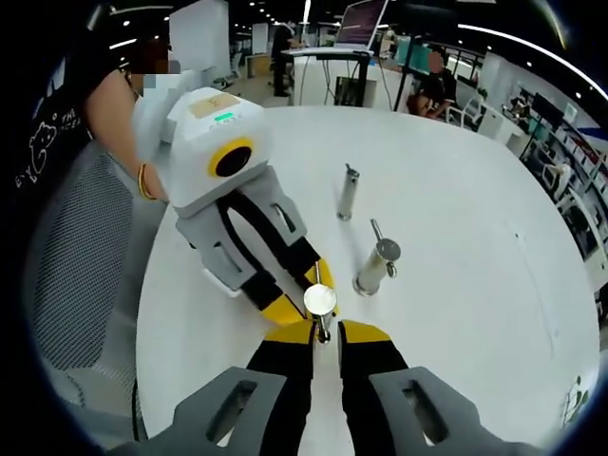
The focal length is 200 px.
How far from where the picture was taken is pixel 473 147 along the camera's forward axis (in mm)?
436

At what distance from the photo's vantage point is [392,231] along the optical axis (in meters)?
0.227

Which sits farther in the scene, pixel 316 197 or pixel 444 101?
pixel 444 101

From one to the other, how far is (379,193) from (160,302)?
0.304 meters

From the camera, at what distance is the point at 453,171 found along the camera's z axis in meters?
0.327

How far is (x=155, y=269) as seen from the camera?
0.584 feet

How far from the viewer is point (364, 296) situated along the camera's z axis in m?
0.179

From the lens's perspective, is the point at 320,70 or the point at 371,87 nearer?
the point at 320,70

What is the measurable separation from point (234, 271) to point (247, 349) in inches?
3.05

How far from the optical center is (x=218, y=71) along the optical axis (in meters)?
2.424

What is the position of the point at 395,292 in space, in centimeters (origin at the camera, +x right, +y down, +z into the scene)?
(7.8, 5.9, 18.2)

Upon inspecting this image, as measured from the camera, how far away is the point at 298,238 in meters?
0.149

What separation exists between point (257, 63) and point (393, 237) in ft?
16.716

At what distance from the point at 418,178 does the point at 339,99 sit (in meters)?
2.190

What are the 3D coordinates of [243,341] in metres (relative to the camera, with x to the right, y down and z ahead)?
(-0.063, 0.095, 0.148)

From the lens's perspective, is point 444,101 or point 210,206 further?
point 444,101

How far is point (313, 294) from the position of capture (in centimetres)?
11.6

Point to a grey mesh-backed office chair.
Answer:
[85,256]
